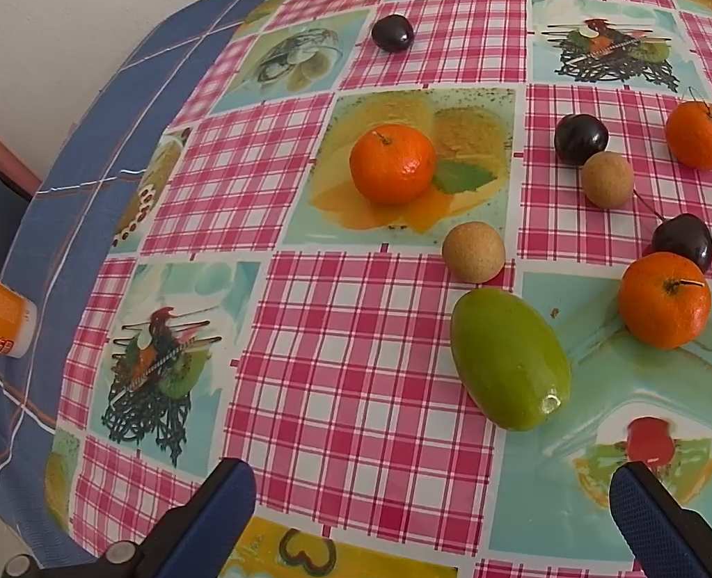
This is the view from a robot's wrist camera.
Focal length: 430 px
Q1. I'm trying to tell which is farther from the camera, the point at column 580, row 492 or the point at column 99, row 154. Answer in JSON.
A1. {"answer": "point at column 99, row 154"}

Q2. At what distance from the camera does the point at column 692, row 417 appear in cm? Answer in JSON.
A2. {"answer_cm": 12.0}

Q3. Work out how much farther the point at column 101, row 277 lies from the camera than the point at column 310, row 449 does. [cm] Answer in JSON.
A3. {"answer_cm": 11.7}

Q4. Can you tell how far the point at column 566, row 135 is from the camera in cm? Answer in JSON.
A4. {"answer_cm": 17.4}

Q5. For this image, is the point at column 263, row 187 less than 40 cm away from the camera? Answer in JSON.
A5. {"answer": true}

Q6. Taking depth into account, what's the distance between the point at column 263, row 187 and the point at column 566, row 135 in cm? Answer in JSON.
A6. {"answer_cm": 17.3}

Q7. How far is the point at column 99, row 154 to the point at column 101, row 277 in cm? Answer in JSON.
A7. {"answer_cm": 19.6}

